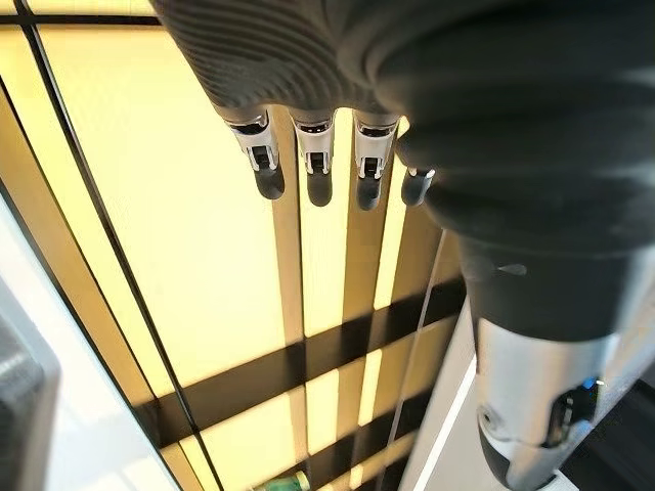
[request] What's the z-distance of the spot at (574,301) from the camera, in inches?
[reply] The camera is 2.5 in from the spot at (574,301).
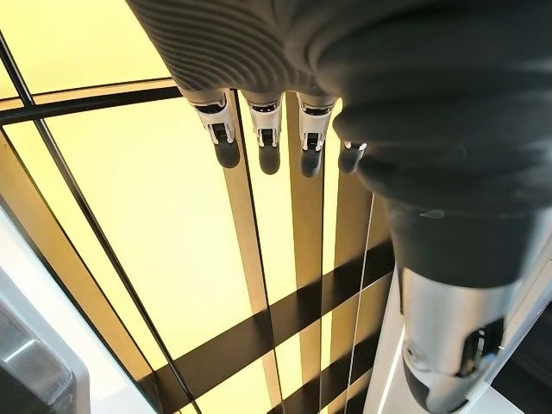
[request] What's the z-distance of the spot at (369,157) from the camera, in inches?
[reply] The camera is 2.7 in from the spot at (369,157).
